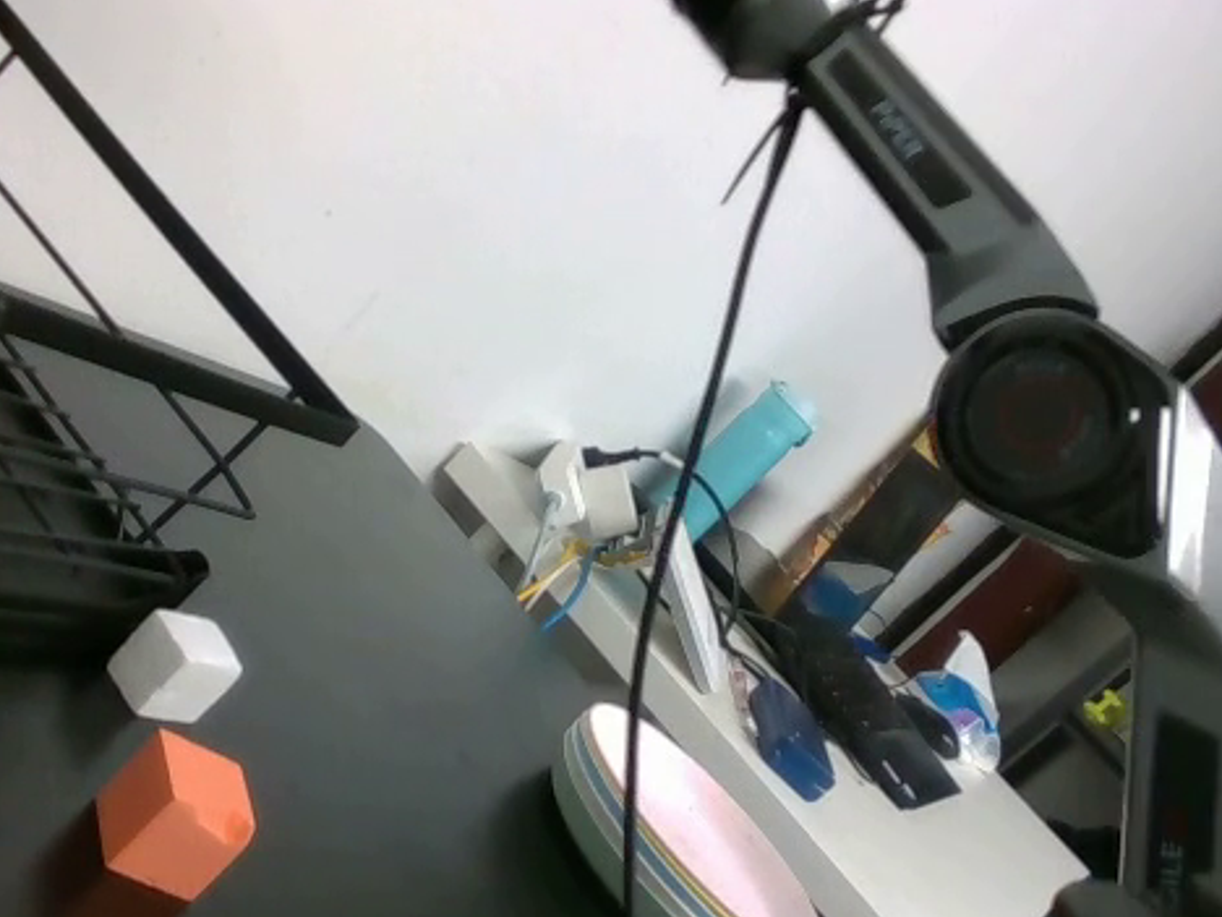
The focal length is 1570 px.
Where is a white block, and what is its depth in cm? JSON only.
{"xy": [176, 664], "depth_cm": 61.3}
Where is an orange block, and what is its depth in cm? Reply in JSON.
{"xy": [176, 816], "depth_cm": 52.0}
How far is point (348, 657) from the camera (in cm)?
82.3
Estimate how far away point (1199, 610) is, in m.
0.445
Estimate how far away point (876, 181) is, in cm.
51.9
